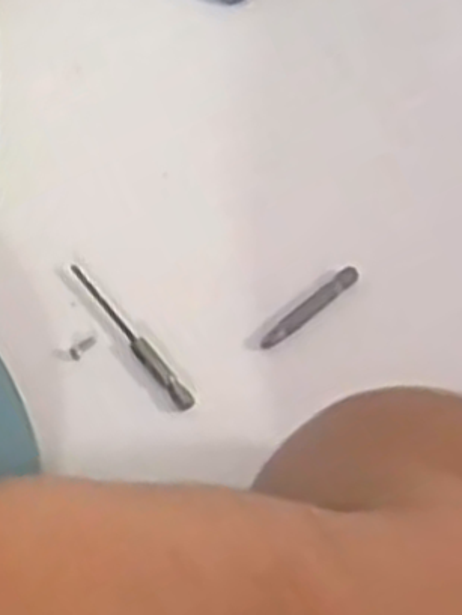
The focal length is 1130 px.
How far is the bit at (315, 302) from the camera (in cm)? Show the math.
Opposite edges: (260, 348), (355, 268)
Actual size: about 4.9 cm
Size in pixels = sqrt((355 - 260)^2 + (348 - 268)^2) = 124 px
Distance = focal length * actual size / size in pixels = 1130 * 4.9 / 124 = 44.7 cm
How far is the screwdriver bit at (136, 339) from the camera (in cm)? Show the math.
Opposite edges: (72, 263), (191, 408)
Actual size: about 7.3 cm
Size in pixels = sqrt((191 - 72)^2 + (408 - 263)^2) = 188 px
Distance = focal length * actual size / size in pixels = 1130 * 7.3 / 188 = 43.9 cm
